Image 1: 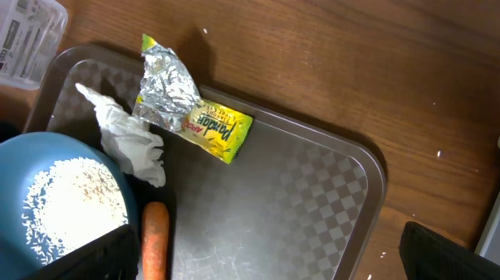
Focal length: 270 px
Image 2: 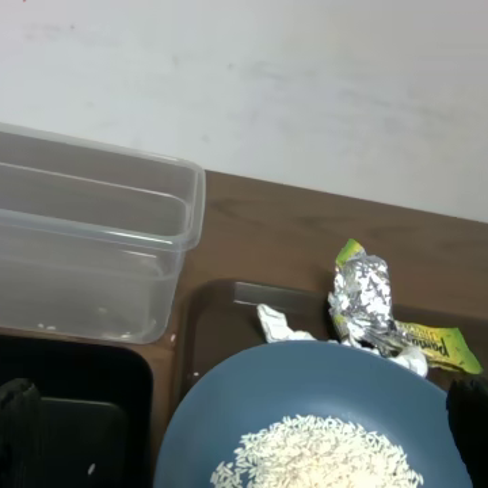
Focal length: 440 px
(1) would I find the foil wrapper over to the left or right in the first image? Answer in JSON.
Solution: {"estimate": "left"}
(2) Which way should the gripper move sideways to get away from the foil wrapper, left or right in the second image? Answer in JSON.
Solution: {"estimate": "left"}
